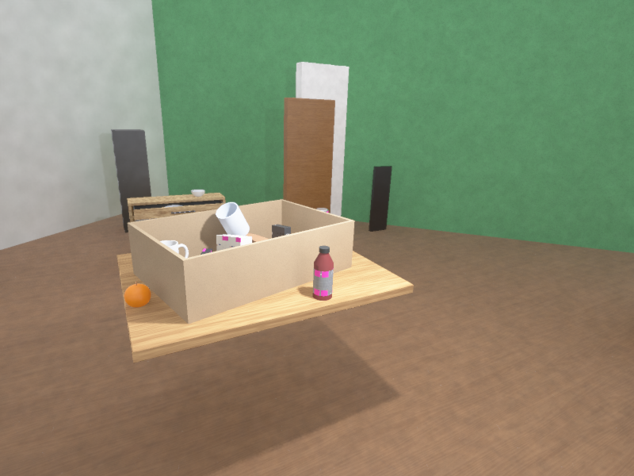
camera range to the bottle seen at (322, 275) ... 1.07m.
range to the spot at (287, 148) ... 2.89m.
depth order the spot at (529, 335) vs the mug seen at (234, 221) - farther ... The spot at (529, 335).
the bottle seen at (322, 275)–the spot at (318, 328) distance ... 1.10m.
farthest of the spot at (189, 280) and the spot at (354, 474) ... The spot at (354, 474).
